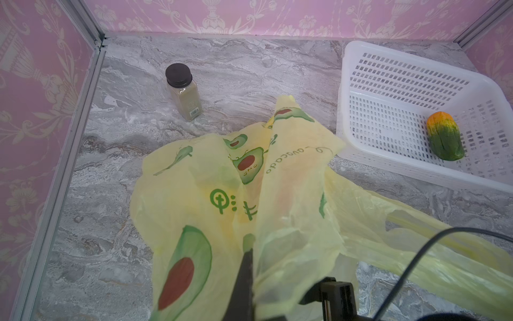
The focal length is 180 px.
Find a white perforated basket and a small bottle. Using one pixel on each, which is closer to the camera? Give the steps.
White perforated basket: pixel (396, 86), depth ≈ 46.2 cm
Small bottle: pixel (182, 85), depth ≈ 31.8 cm
Compare the depths: 31.8 < 46.2
Closer to the camera: small bottle
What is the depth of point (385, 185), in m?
0.39
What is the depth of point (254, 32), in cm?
54.9
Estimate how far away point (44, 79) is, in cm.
36.6
